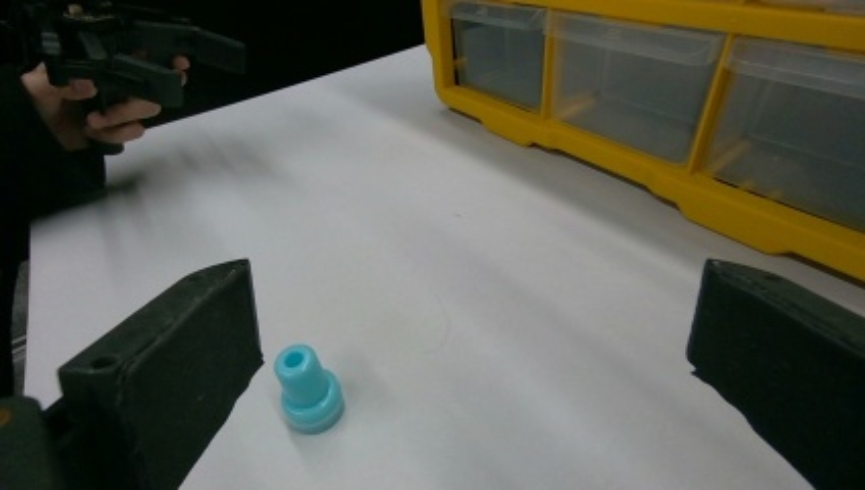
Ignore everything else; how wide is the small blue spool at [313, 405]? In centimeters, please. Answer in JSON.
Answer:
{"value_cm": 2.4}
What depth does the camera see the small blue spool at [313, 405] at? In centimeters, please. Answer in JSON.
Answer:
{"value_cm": 18.6}
